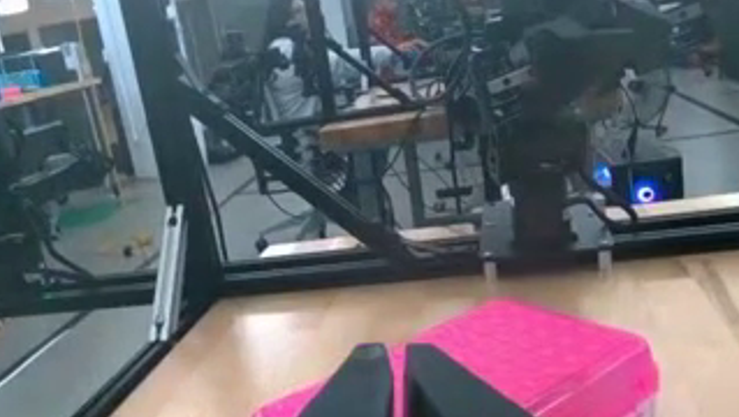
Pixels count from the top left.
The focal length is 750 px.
> Give me the range from the camera to the spot at pixel x=200, y=327.
about 73.1 cm
> What depth does the camera see the spot at pixel x=622, y=281 at?
about 68.1 cm
> Distance from camera to the spot at pixel x=235, y=297: does it exceed 200 cm? Answer yes or no.
no
> Find which of the spot at pixel x=473, y=367 and the spot at pixel x=353, y=82 lies farther from the camera.
the spot at pixel x=353, y=82
> What's the range from the camera to the spot at pixel x=156, y=385?
about 61.7 cm
> Give me the depth of the spot at pixel x=478, y=269.
about 75.1 cm
> Report the point-to-point distance between the spot at pixel x=622, y=281 and the spot at pixel x=200, y=327.
about 40.0 cm
> how far is it the spot at pixel x=353, y=82 to the spot at pixel x=478, y=269
about 173.7 cm
